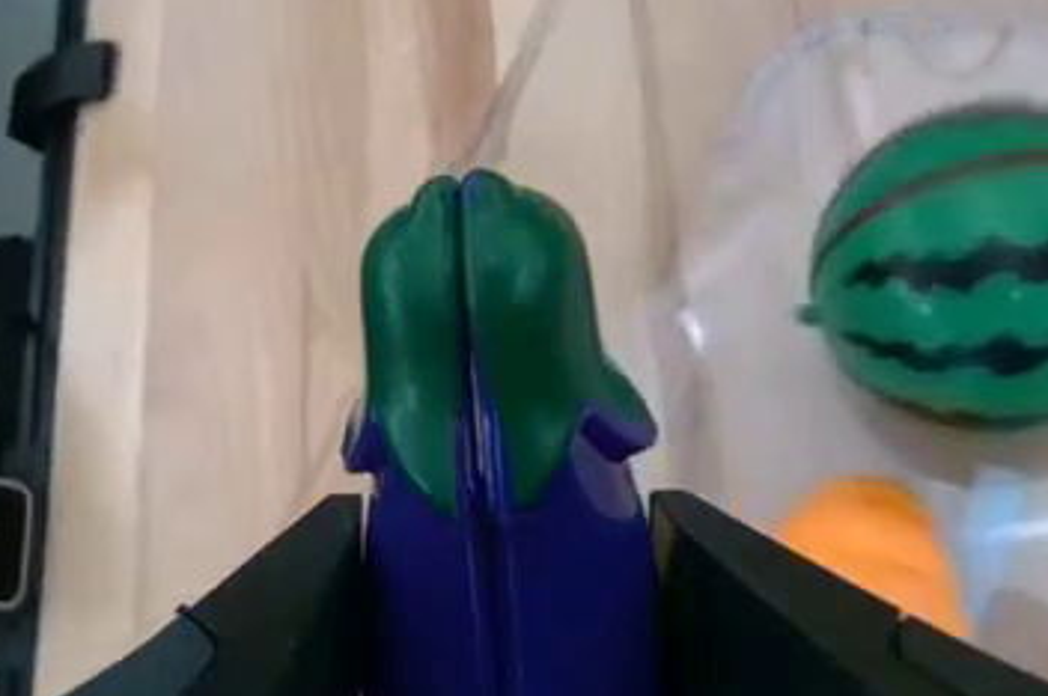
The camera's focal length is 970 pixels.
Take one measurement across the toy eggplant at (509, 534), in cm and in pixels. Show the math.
Actual size ~ 2.6 cm
Endpoints: (368, 541), (650, 529)
Size in the image = sqrt((650 - 368)**2 + (541 - 529)**2) = 282 px
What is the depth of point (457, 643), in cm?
8.2
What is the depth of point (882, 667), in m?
0.065
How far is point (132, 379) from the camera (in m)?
0.334
